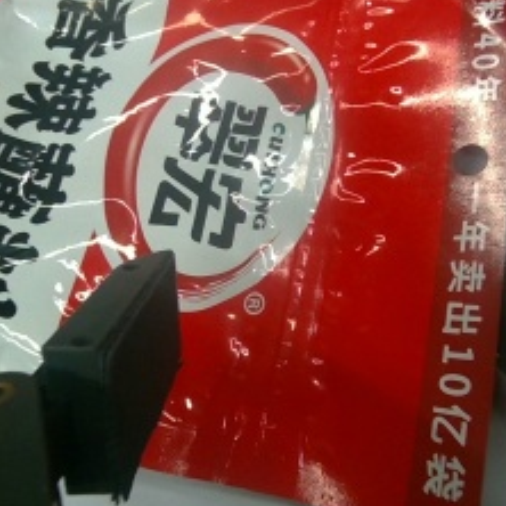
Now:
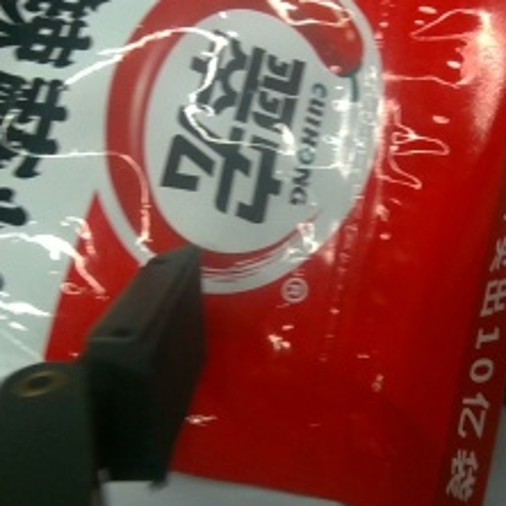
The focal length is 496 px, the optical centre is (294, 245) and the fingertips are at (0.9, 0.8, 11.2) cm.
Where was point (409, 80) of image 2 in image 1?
[356, 108]
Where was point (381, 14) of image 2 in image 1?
[332, 56]
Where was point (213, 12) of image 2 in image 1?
[194, 77]
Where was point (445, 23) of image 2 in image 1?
[387, 55]
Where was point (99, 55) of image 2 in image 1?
[102, 122]
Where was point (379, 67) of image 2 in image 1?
[330, 101]
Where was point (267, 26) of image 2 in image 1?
[238, 82]
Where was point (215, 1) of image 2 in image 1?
[196, 68]
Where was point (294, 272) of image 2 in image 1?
[254, 287]
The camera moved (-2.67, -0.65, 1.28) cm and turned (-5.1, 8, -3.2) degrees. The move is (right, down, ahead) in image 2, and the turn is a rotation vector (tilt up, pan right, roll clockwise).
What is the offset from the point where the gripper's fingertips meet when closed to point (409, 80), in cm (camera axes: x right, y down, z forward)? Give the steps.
Match in image 1: (356, 108)
Lens distortion: small
Corrected for the turn = (356, 108) rotated by (5.1, -8, 3.2) degrees = (296, 62)
Parallax in x = 296 − 409 = -113 px
Pixels from centre = 296 − 294 = 2 px
Depth = (focal length × move right − pixels from centre × move ahead) ÷ parallax = (496 × (-2.67) − 2 × 1.28) ÷ (-113) = (-1324.32 − 2.56) ÷ (-113) = -1326.88 ÷ (-113) = 11.7 cm
Right of the camera = (x − centre x) × depth ÷ focal length = (409 − 294) × 11.7 ÷ 496 = 2.7 cm
Down from the camera = (y − centre y) × depth ÷ focal length = (80 − 245) × 11.7 ÷ 496 = -3.9 cm
From the fingertips = (right, down, depth) − fingertips = (2.7, -3.9, 11.7) − (0.9, 0.8, 11.2) = (1.8, -4.7, 0.5) cm
Between the fingers? no
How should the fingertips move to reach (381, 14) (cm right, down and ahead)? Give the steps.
Match in image 1: (332, 56)
Lens distortion: small
Corrected for the turn = (332, 56) rotated by (5.1, -8, 3.2) degrees = (275, 5)
Parallax in x = 275 − 381 = -106 px
Pixels from centre = 275 − 294 = -19 px
Depth = (focal length × move right − pixels from centre × move ahead) ÷ parallax = (496 × (-2.67) − (-19) × 1.28) ÷ (-106) = (-1324.32 − (-24.32)) ÷ (-106) = -1300 ÷ (-106) = 12.3 cm
Right of the camera = (x − centre x) × depth ÷ focal length = (381 − 294) × 12.3 ÷ 496 = 2.2 cm
Down from the camera = (y − centre y) × depth ÷ focal length = (14 − 245) × 12.3 ÷ 496 = -5.7 cm
From the fingertips = (right, down, depth) − fingertips = (2.2, -5.7, 12.3) − (0.9, 0.8, 11.2) = (1.3, -6.5, 1.1) cm
Between the fingers? no
